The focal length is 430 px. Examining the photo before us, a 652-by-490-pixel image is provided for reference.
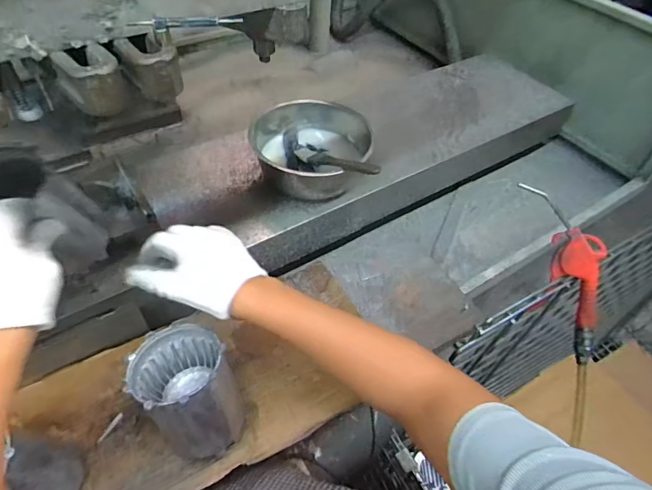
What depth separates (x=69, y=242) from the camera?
432mm

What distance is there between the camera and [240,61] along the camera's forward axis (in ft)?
3.932

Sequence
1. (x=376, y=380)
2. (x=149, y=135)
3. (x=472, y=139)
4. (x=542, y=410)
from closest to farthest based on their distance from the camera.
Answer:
1. (x=376, y=380)
2. (x=472, y=139)
3. (x=149, y=135)
4. (x=542, y=410)

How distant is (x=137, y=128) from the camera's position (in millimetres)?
955

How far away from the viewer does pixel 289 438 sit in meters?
0.499

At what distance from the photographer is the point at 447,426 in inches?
14.95

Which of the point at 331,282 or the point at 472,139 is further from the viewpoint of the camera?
the point at 472,139

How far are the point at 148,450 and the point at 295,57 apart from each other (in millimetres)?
1050

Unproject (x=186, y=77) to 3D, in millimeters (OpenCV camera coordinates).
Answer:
(-374, -448, 1158)

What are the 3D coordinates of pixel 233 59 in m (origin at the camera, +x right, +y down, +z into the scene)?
(-0.258, -0.515, 1.198)

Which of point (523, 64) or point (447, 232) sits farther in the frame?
point (523, 64)

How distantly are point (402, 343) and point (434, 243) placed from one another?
0.414 meters

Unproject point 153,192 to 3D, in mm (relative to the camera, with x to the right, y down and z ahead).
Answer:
(-269, -82, 673)

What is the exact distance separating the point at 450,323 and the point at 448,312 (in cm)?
1.6

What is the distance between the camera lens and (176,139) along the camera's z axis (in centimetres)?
97.7

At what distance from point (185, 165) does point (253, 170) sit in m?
0.116

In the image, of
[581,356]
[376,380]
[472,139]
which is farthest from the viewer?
[472,139]

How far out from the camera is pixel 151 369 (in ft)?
1.504

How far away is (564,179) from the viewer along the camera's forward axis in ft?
3.227

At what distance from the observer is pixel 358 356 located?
16.60 inches

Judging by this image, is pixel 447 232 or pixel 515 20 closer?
pixel 447 232

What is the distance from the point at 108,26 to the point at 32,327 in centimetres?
22.6

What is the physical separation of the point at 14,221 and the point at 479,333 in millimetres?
478
